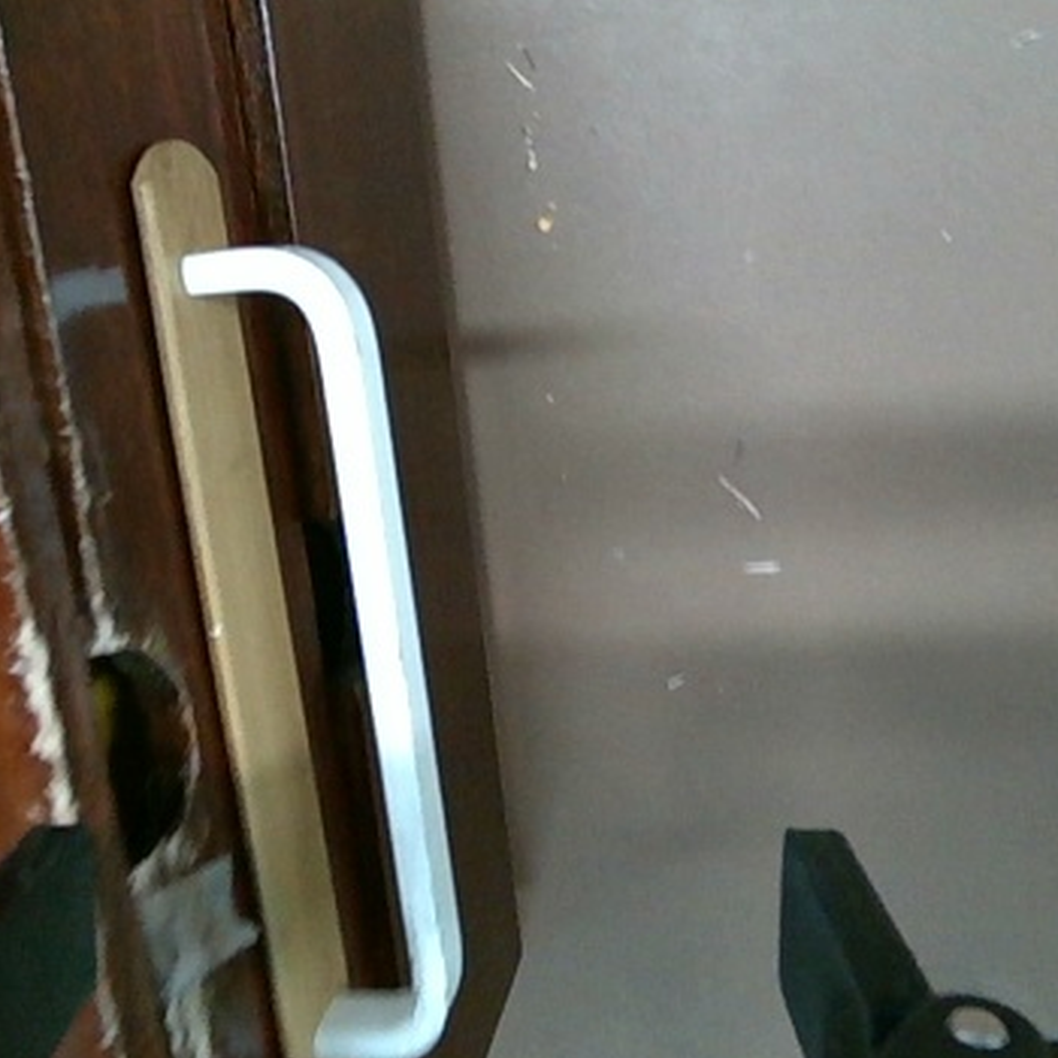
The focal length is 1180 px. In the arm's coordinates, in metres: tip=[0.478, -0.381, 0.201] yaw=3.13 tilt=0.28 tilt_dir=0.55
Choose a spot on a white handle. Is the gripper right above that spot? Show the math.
White handle: at (373, 1029)
Spot straight below the gripper: (637, 463)
Offset right in the picture ≈ -0.031 m
Offset up in the picture ≈ -0.075 m
Picture right, in the arm's axes = (cos(yaw), sin(yaw)) = (cos(3.13), sin(3.13)) = (-1.000, 0.012)
Picture up, in the arm's axes = (-sin(yaw), cos(yaw)) = (-0.012, -1.000)
Move = offset right × picture right + offset up × picture up = -0.031 × (-1.000, 0.012) + (-0.075) × (-0.012, -1.000) = (0.032, 0.075) m
New position = tip + move = (0.478, -0.381) + (0.032, 0.075) = (0.510, -0.306) m
Length of the move = √(0.032² + 0.075²) = 0.082 m
Lined up (within 0.02 m)? 0.082 ≥ 0.02, so no
